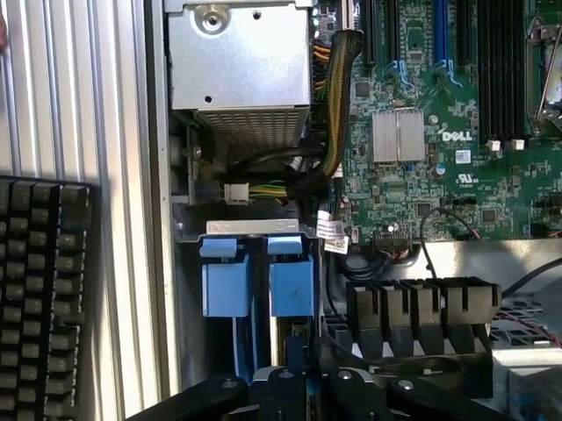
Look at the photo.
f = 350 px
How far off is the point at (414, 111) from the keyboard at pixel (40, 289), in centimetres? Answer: 34.6cm
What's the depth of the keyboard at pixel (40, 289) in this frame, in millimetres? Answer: 286mm
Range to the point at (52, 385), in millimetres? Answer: 290mm
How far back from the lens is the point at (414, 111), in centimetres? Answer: 28.7cm
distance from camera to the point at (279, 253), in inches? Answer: 6.3in
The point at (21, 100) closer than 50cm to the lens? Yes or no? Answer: yes
